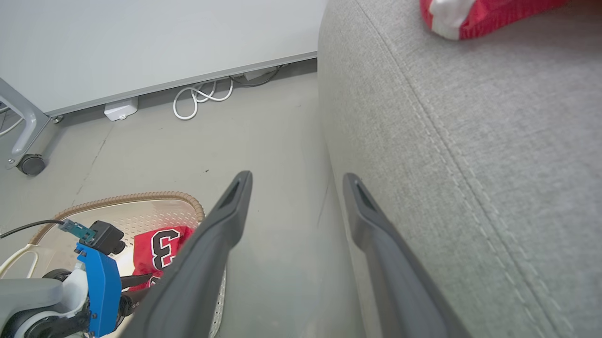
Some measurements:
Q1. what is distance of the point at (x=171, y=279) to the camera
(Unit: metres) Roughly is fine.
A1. 0.06 metres

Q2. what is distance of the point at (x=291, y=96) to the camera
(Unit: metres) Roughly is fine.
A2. 0.68 metres

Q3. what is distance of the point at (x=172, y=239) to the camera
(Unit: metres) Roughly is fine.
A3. 0.36 metres

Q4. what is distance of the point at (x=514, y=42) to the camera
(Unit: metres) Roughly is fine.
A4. 0.13 metres

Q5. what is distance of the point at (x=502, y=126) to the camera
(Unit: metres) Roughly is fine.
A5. 0.11 metres

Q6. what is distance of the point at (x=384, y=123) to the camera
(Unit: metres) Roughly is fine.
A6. 0.16 metres

